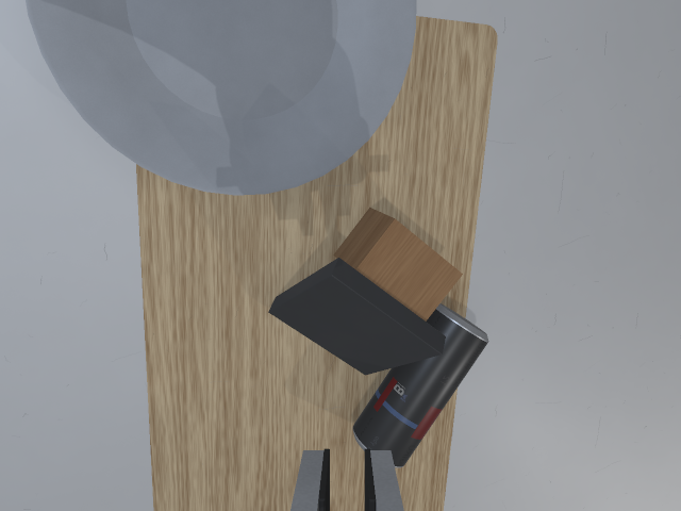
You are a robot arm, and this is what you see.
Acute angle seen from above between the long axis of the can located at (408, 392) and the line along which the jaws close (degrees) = 56
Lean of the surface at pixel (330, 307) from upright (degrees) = 42
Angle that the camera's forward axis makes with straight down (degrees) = 19
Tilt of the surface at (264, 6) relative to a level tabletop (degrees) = 0
